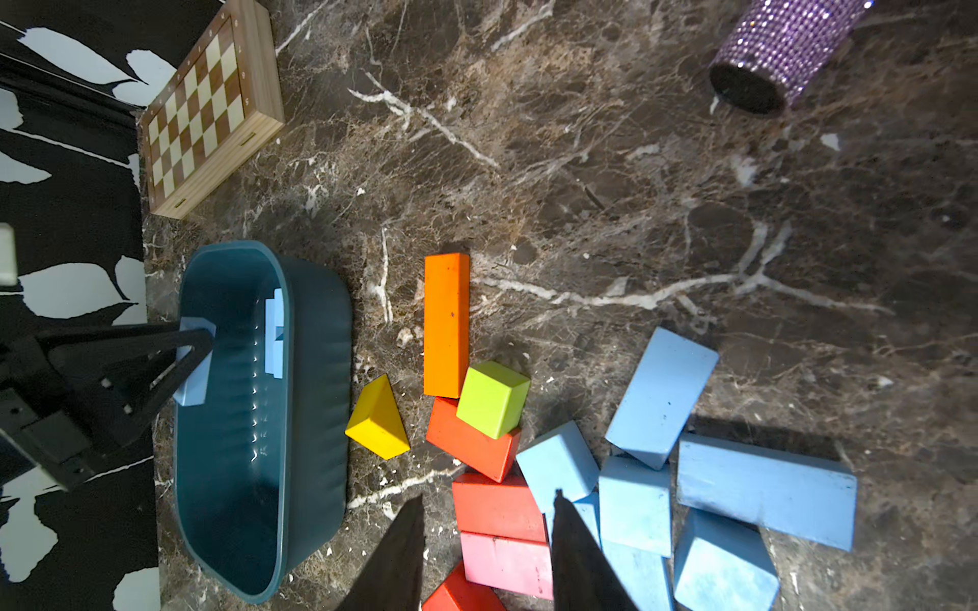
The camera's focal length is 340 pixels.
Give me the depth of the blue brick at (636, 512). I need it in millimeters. 158 mm
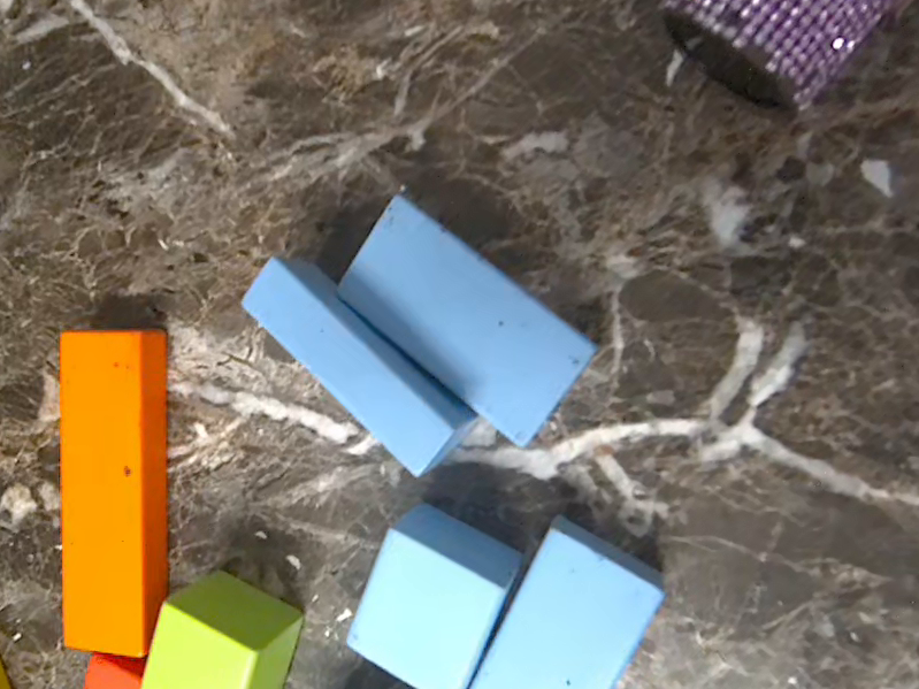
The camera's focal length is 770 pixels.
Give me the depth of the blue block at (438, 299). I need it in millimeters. 190 mm
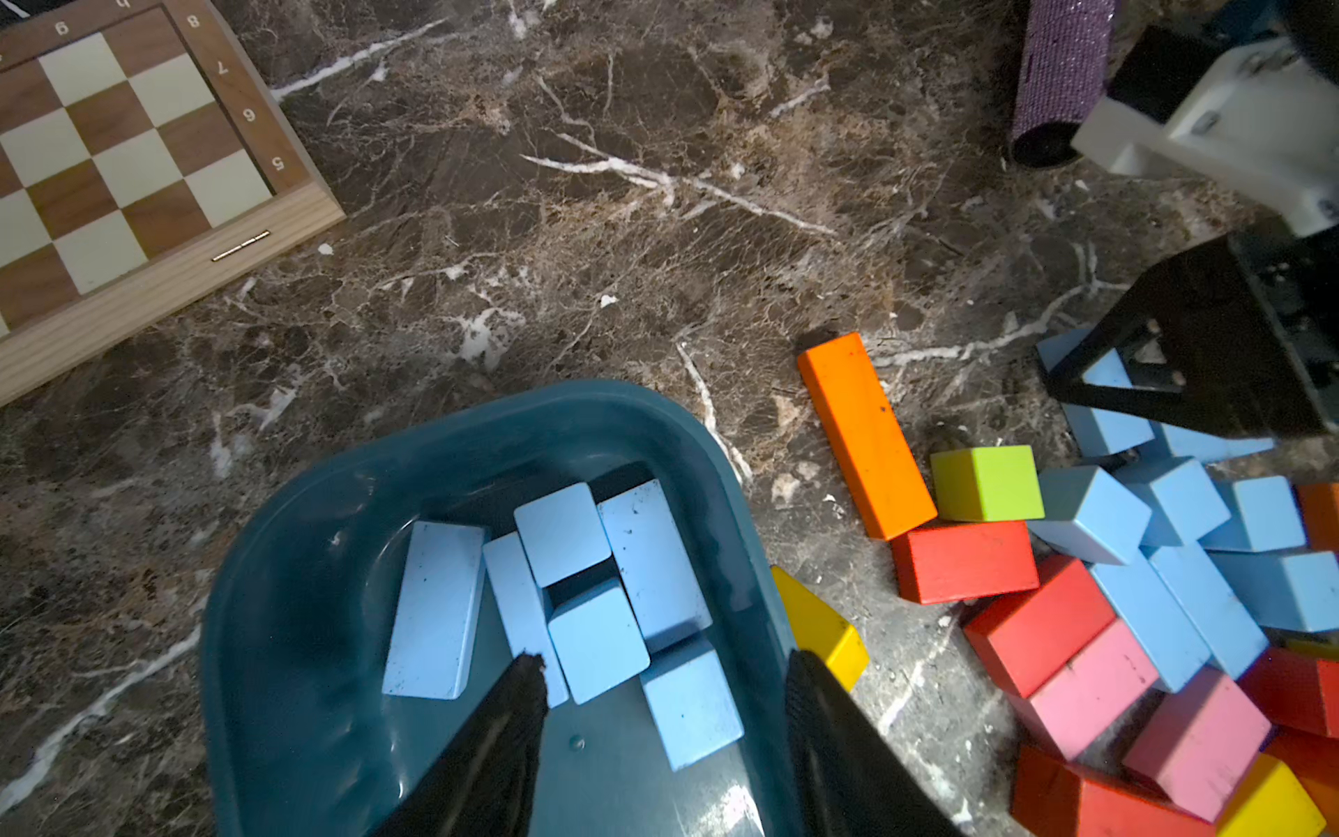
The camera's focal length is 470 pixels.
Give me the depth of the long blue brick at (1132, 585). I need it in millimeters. 218 mm
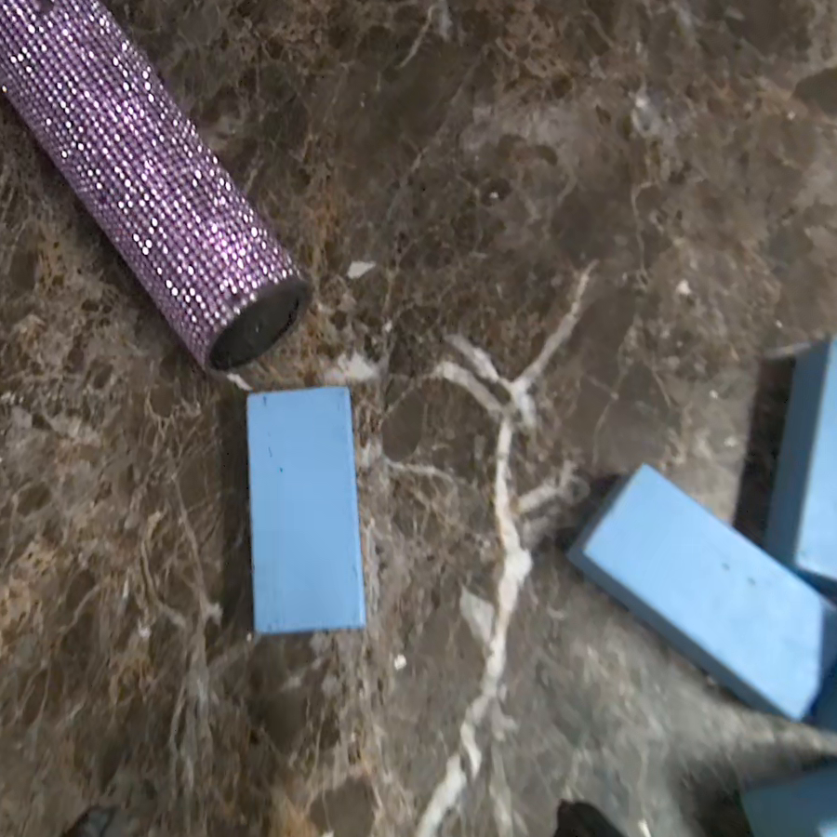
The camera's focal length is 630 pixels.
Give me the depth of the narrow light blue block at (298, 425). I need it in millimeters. 170 mm
